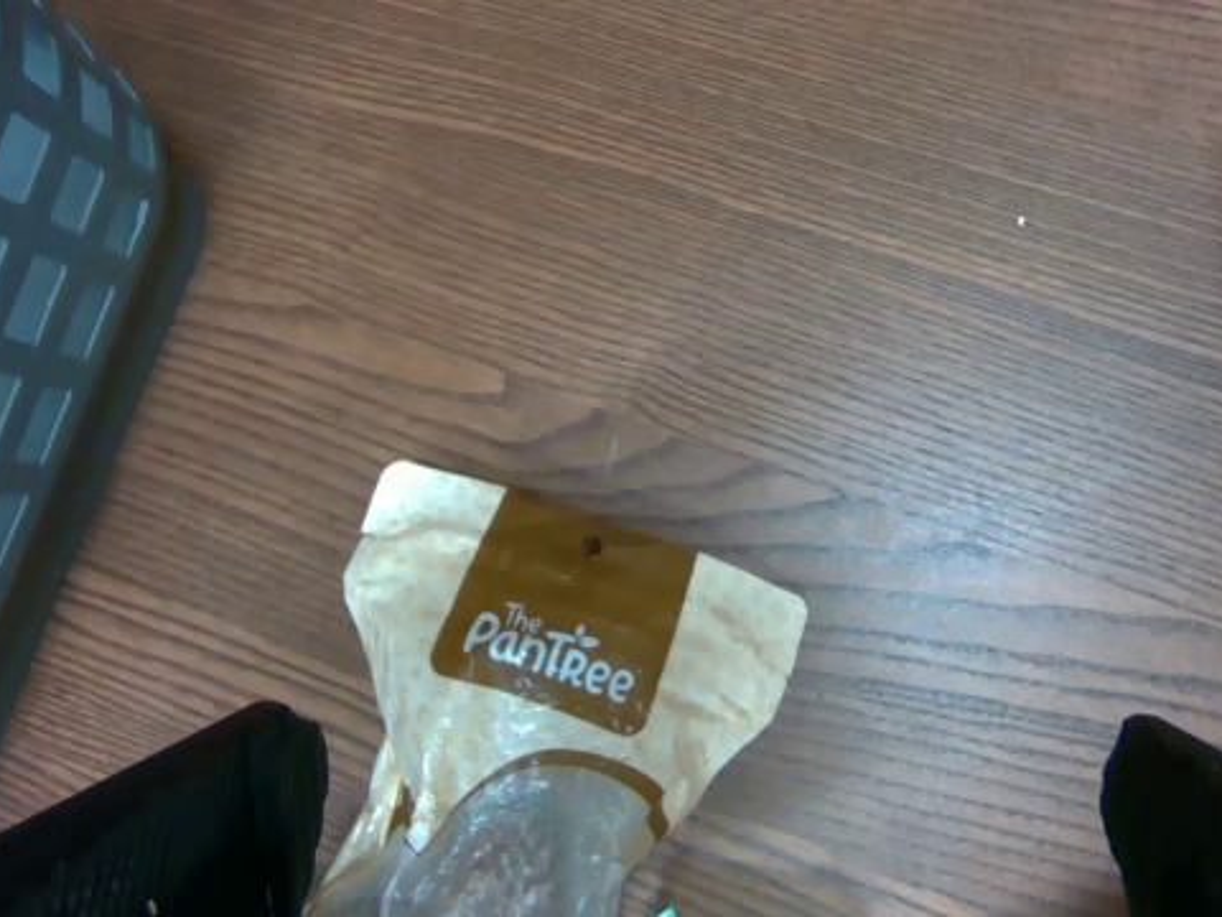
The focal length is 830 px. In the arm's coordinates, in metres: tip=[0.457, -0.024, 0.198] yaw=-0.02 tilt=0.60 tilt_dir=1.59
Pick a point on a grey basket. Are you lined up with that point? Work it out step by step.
Grey basket: pixel (26, 156)
Spot straight below the gripper: (716, 643)
Error right in the picture ≈ -0.189 m
Error up in the picture ≈ 0.132 m
Picture right, in the arm's axes = (cos(yaw), sin(yaw)) = (cos(-0.02), sin(-0.02)) = (1.000, -0.020)
Picture up, in the arm's axes = (-sin(yaw), cos(yaw)) = (0.020, 1.000)
Move = error right · picture right + error up · picture up = -0.189 · (1.000, -0.020) + 0.132 · (0.020, 1.000) = (-0.186, 0.136) m
New position = tip + move = (0.457, -0.024) + (-0.186, 0.136) = (0.271, 0.112) m
Length of the move = √((-0.186)² + 0.136²) = 0.230 m
Lined up (within 0.02 m)? 0.230 ≥ 0.02, so no
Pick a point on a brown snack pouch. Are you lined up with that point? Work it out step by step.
Brown snack pouch: pixel (581, 650)
Spot straight below the gripper: (716, 643)
Error right in the picture ≈ -0.040 m
Error up in the picture ≈ -0.001 m
Picture right, in the arm's axes = (cos(yaw), sin(yaw)) = (cos(-0.02), sin(-0.02)) = (1.000, -0.020)
Picture up, in the arm's axes = (-sin(yaw), cos(yaw)) = (0.020, 1.000)
Move = error right · picture right + error up · picture up = -0.040 · (1.000, -0.020) + (-0.001) · (0.020, 1.000) = (-0.040, 0.000) m
New position = tip + move = (0.457, -0.024) + (-0.040, 0.000) = (0.417, -0.024) m
Length of the move = √((-0.040)² + 0.000²) = 0.040 m
Lined up (within 0.02 m)? 0.040 ≥ 0.02, so no
